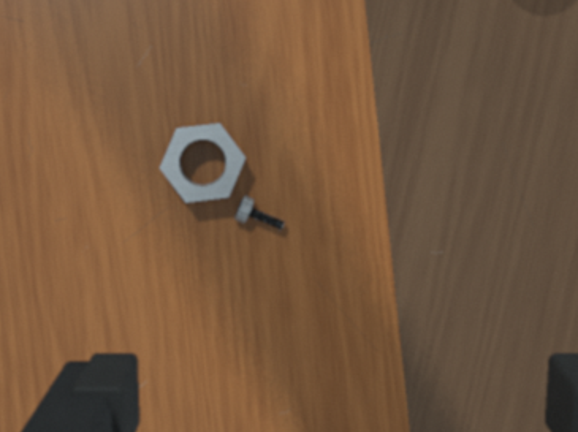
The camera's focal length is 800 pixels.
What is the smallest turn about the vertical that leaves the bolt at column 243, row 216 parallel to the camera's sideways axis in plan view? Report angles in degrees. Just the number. 24
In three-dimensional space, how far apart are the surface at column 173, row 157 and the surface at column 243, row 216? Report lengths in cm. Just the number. 4.8
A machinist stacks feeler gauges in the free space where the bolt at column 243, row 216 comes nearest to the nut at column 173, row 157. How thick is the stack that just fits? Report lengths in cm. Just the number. 0.8
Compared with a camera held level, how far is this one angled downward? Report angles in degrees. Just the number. 82
